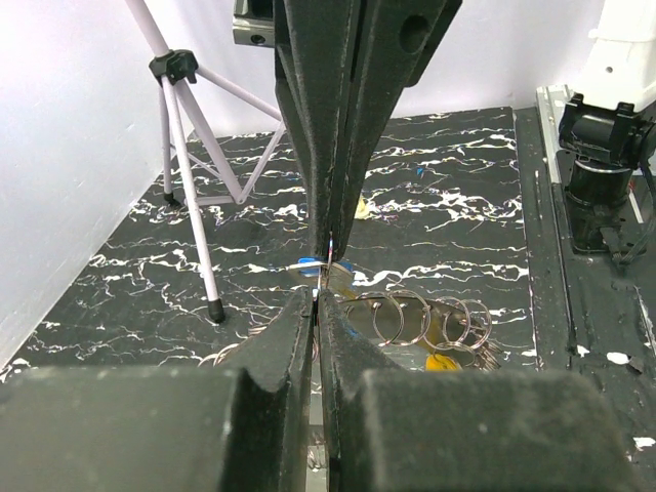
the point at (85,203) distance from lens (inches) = 28.1
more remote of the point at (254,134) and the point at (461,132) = point at (254,134)
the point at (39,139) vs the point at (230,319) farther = point at (39,139)
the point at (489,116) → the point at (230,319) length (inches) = 21.7
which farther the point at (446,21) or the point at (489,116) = point at (489,116)
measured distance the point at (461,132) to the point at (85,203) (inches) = 26.5
